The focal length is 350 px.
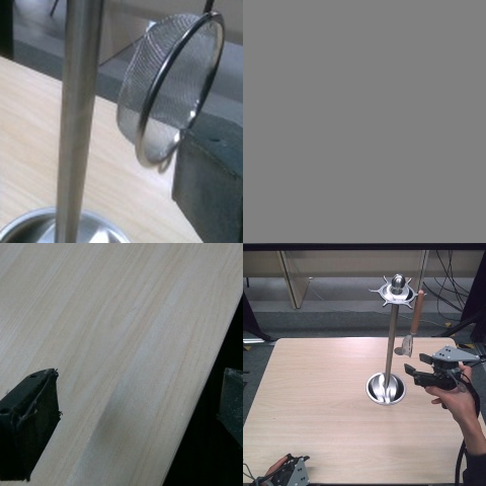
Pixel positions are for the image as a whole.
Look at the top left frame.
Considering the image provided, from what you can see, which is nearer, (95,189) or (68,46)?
(68,46)

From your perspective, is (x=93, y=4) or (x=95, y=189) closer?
(x=93, y=4)

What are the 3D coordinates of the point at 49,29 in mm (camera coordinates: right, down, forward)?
(-463, -597, 2198)

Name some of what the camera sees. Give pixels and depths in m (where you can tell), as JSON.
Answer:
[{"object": "pole", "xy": [80, 81], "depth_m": 0.182}, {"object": "strainer", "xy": [172, 88]}]

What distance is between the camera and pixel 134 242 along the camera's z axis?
351 mm

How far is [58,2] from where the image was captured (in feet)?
8.367

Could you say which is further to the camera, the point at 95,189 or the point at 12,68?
the point at 12,68

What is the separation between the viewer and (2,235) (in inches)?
12.55

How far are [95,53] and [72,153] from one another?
0.065m

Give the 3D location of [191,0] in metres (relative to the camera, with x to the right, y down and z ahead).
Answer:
(0.283, -0.509, 1.554)

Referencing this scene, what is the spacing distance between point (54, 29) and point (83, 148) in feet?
6.981

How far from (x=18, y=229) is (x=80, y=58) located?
224mm

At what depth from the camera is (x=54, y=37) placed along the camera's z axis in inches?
83.62

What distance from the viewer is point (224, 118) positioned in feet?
5.669

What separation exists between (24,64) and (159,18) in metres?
0.722

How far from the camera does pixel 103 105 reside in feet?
1.740

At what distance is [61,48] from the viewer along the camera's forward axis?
2.005 meters

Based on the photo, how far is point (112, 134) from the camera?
481 millimetres
